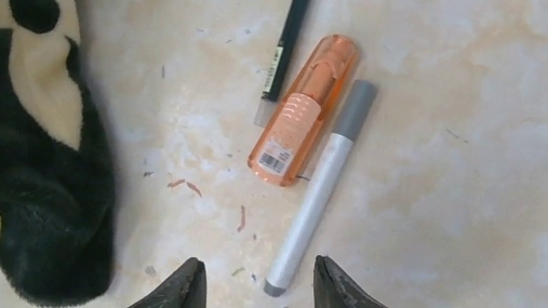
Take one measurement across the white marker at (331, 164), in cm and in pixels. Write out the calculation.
Real size ≈ 12.2 cm
Edges: (272, 295), (368, 82)
Size in pixels = √((368 - 272)² + (295 - 82)²) = 234 px
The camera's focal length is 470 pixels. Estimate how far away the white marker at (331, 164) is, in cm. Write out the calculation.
Distance from the camera = focal length × real size / size in pixels = 470 × 12.2 / 234 = 24.5 cm
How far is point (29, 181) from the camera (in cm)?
23.3
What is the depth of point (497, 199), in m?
0.230
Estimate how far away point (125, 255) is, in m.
0.283
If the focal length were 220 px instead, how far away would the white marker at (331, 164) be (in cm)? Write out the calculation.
Distance from the camera = focal length × real size / size in pixels = 220 × 12.2 / 234 = 11.5 cm
